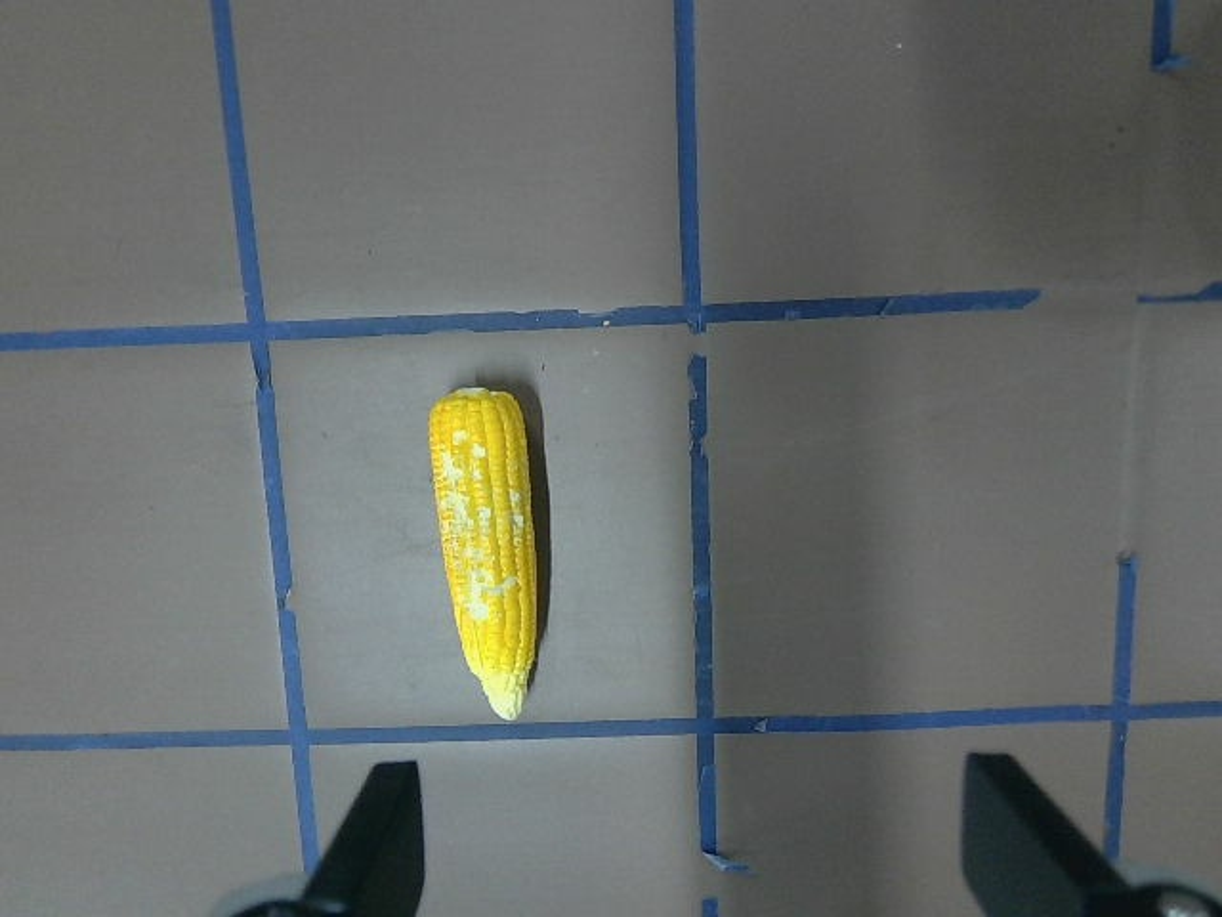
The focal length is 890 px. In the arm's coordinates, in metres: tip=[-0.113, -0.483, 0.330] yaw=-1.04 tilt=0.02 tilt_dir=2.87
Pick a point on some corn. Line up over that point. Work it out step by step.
Corn: at (478, 430)
Going straight down, the gripper lands at: (650, 488)
Offset right in the picture ≈ -0.087 m
Offset up in the picture ≈ 0.039 m
Picture right, in the arm's axes = (cos(yaw), sin(yaw)) = (cos(-1.04), sin(-1.04)) = (0.506, -0.862)
Picture up, in the arm's axes = (-sin(yaw), cos(yaw)) = (0.862, 0.506)
Move = offset right · picture right + offset up · picture up = -0.087 · (0.506, -0.862) + 0.039 · (0.862, 0.506) = (-0.010, 0.095) m
New position = tip + move = (-0.113, -0.483) + (-0.010, 0.095) = (-0.123, -0.388) m
Distance to move = √((-0.010)² + 0.095²) = 0.096 m
Already lined up (within 0.02 m)? 0.096 ≥ 0.02, so no
